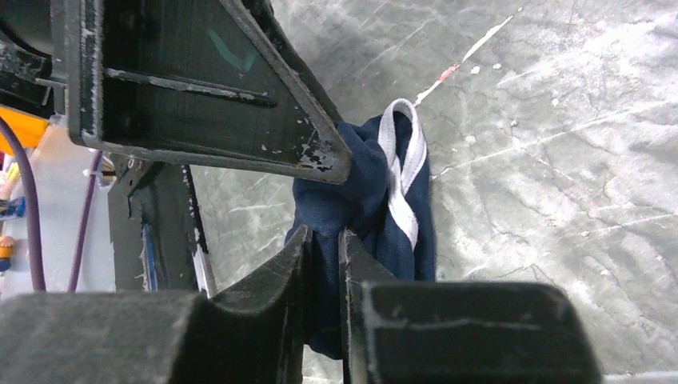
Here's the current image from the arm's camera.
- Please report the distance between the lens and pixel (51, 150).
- ~57.6 centimetres
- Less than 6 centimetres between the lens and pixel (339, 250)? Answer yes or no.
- no
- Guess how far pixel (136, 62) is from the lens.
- ~10.8 centimetres
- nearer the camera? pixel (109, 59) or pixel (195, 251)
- pixel (109, 59)
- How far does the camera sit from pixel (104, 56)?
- ~9.7 centimetres
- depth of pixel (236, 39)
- ~10.9 centimetres
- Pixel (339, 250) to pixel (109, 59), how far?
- ~9.2 centimetres
